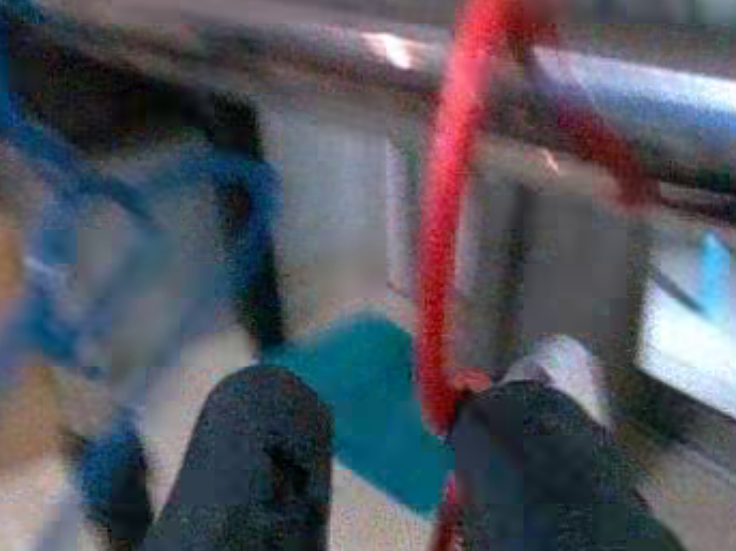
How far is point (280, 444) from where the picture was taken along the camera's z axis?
0.259ft

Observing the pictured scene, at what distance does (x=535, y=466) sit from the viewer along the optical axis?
0.08 meters

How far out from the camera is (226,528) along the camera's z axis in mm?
68

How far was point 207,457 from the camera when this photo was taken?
7.8 centimetres
